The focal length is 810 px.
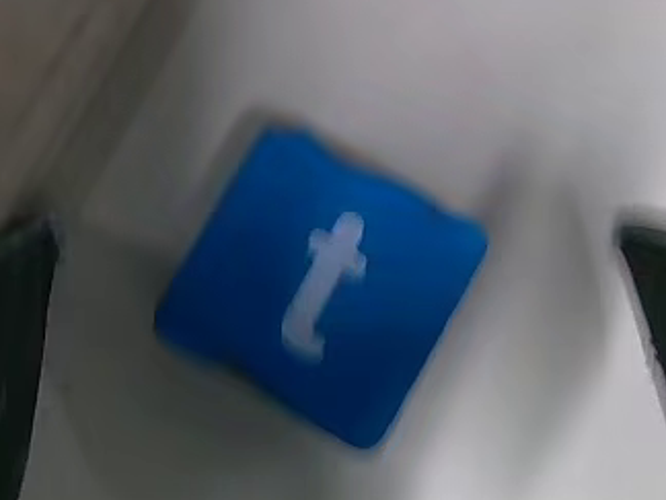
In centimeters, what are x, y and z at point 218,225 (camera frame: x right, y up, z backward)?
(-1.5, 0.3, -10.6)

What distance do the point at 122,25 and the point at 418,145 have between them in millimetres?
47

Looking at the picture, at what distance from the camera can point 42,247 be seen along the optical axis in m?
0.089

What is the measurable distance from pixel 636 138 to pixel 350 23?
49 millimetres

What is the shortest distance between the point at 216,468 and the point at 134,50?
0.061 meters

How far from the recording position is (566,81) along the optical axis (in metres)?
0.133

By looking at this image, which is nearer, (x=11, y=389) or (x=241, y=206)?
(x=11, y=389)

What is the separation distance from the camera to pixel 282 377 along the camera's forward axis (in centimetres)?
10.5

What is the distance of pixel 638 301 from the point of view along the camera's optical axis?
0.104m

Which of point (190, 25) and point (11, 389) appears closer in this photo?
point (11, 389)

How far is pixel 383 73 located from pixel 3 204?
5.9 centimetres

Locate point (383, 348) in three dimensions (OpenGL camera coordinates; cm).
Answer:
(0.6, -1.2, -10.7)

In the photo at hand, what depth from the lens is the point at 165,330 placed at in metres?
0.104

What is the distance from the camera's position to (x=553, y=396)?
0.418 ft

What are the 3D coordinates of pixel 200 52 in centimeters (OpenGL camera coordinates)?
(-2.0, 3.0, -11.9)

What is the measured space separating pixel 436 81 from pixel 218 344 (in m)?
0.054

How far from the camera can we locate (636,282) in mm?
104

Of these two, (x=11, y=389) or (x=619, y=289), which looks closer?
(x=11, y=389)

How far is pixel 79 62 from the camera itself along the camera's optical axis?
0.113m

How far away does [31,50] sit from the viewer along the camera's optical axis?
0.110 m
